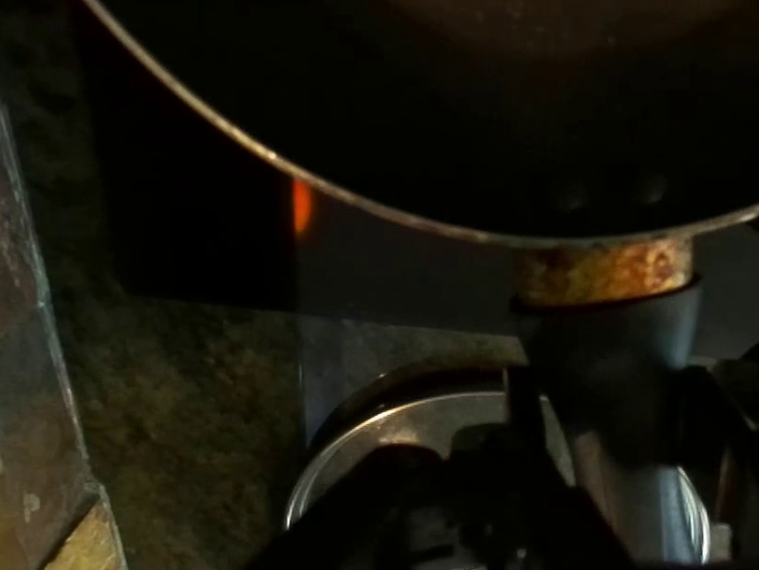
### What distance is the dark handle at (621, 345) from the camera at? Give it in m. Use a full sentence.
Along the camera's viewing axis, the dark handle at (621, 345) is 0.144 m out.

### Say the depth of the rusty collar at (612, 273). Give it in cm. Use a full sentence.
The camera sees the rusty collar at (612, 273) at a depth of 13.8 cm.

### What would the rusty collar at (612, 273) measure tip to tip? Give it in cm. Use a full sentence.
Physically, the rusty collar at (612, 273) is about 3.6 cm in length.

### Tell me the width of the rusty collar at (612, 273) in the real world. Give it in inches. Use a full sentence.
The estimated width of the rusty collar at (612, 273) is 0.4 in.

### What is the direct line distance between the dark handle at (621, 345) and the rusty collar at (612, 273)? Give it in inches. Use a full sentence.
The distance from the dark handle at (621, 345) to the rusty collar at (612, 273) is 0.6 in.

